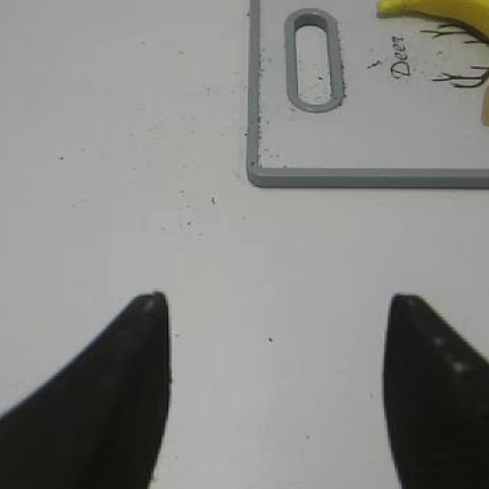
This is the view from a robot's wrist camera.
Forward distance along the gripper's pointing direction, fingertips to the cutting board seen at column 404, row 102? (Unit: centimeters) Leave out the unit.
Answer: 34.1
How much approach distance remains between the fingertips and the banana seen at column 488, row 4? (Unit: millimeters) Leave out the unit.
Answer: 385
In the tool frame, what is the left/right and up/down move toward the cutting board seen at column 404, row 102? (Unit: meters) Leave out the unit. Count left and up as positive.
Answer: -0.093, -0.042
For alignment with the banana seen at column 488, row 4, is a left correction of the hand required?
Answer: No
